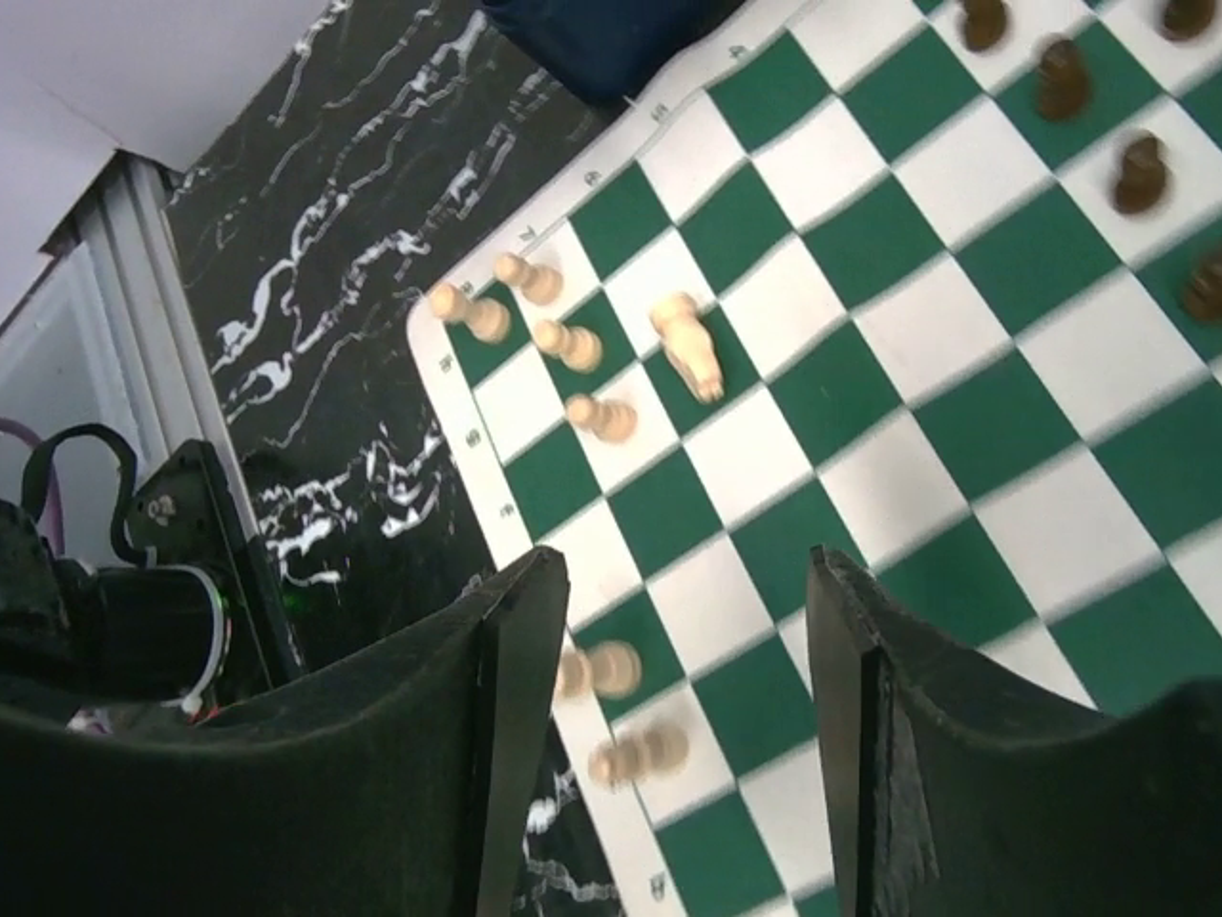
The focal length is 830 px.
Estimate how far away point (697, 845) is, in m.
0.272
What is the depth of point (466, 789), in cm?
8.7
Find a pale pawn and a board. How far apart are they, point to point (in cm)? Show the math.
Pale pawn: pixel (533, 277), depth ≈ 32.3 cm
Board: pixel (988, 425), depth ≈ 24.7 cm
Gap in the image plane ≈ 16.5 cm
Depth gap = 32.3 − 24.7 = 7.6 cm
Straight-line distance = √(gap in the image plane² + depth gap²) = √(16.5² + 7.6²) = 18.2 cm
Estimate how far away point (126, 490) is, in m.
0.423
